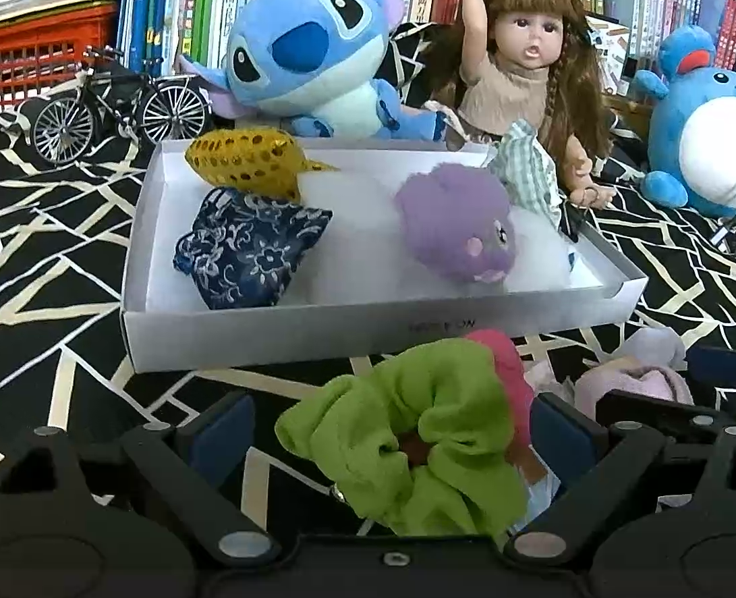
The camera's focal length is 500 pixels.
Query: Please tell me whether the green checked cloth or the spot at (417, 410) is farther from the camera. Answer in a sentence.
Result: I think the green checked cloth.
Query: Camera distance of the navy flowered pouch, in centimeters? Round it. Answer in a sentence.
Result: I'd estimate 23 cm.
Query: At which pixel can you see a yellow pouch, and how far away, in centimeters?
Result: (247, 162), 26 cm
